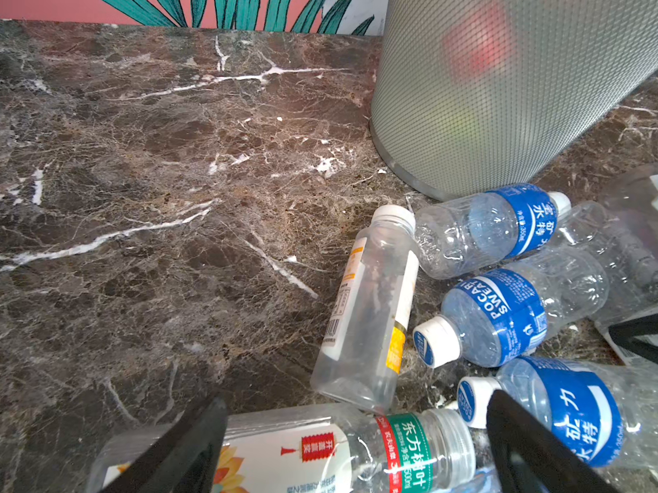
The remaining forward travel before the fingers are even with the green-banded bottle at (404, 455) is 3 cm.
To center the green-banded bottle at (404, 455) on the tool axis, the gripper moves 3 cm to the right and 9 cm down.
